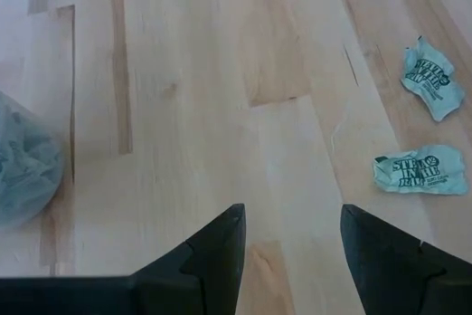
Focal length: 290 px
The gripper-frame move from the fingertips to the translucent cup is 15 centimetres left, 1 centimetre up and 6 centimetres forward.
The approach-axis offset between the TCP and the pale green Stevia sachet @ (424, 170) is 7 centimetres.
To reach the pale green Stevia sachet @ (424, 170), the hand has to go right.
